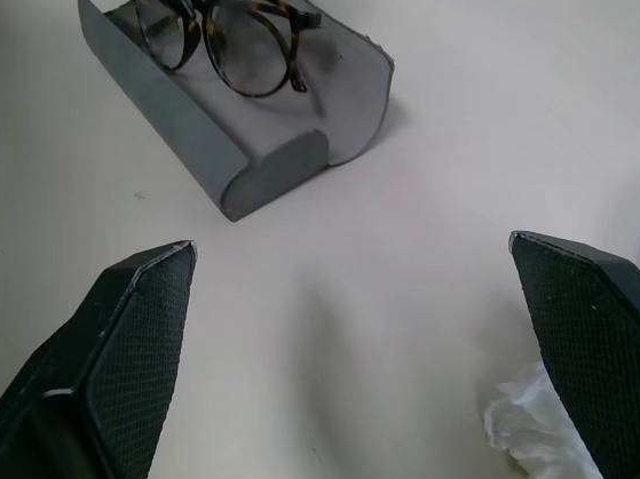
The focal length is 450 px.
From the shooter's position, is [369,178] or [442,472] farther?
[369,178]

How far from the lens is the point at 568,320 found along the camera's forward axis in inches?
3.18

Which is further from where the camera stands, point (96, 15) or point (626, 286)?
point (96, 15)

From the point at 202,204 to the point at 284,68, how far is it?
0.092 metres

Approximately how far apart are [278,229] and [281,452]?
3.60 inches

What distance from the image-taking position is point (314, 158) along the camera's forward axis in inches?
8.28

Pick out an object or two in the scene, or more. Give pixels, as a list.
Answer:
- case [235, 141]
- glasses [230, 52]

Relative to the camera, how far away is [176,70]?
0.251 m

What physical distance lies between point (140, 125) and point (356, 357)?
0.160 meters

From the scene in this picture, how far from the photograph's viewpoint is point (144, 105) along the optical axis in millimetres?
208

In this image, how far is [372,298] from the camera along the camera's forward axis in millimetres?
183

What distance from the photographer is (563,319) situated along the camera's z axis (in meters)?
0.082

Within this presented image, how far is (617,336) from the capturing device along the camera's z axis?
0.223 ft

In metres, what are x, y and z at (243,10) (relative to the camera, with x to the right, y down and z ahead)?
(-0.038, -0.115, 0.222)

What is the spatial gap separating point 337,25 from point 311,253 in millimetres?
110

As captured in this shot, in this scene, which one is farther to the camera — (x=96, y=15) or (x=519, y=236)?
(x=96, y=15)

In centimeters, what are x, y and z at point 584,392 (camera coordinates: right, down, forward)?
(4.4, 2.6, 7.6)

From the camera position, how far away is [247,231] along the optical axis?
19.8 cm
